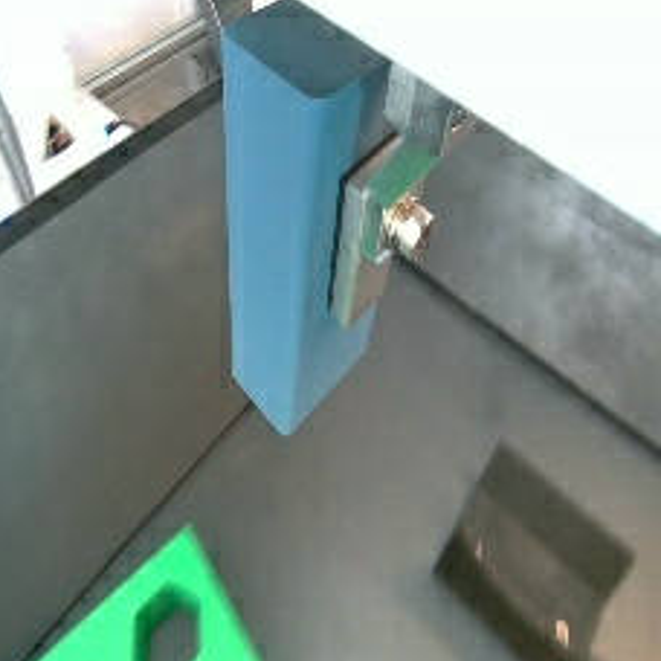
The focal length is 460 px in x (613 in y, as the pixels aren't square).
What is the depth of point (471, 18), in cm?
6.6
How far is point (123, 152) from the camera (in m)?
0.406
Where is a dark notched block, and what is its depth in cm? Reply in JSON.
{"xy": [534, 566], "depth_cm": 39.0}
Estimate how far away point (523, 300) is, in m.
0.499
